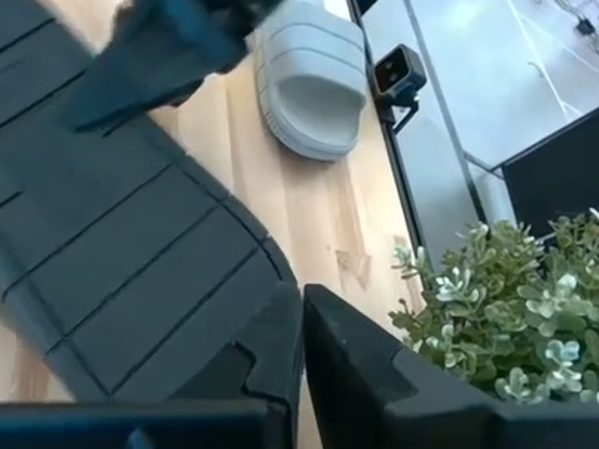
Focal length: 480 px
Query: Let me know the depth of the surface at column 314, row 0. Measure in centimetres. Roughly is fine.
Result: 53 cm, roughly.
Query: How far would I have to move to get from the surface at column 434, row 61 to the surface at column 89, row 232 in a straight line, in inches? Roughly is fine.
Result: I'd say 105 in.
